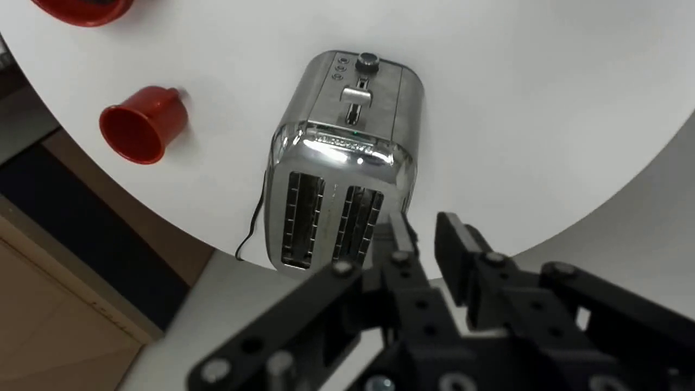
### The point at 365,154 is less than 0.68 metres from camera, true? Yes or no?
yes

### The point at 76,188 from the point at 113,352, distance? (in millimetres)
426 millimetres

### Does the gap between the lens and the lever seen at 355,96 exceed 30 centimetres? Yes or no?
yes

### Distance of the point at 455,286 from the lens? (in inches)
5.9 inches

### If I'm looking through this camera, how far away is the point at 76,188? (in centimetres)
99.8 centimetres

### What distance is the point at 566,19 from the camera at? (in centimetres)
42.5 centimetres

